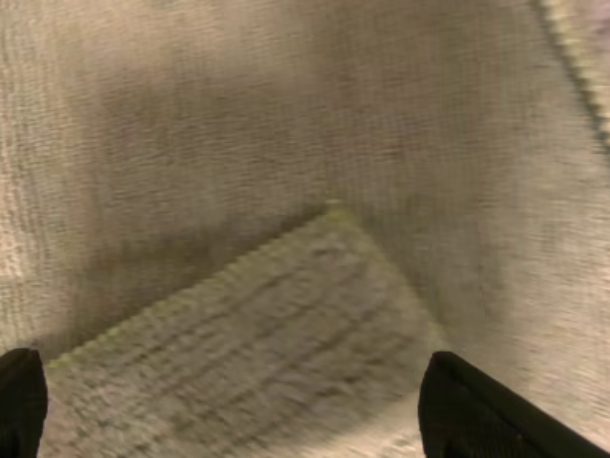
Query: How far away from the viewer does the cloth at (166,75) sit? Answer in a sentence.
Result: That's 11.9 cm.
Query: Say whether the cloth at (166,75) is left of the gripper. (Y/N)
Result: Y
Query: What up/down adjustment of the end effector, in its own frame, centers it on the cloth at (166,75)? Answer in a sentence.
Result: It's 4.5 cm up.
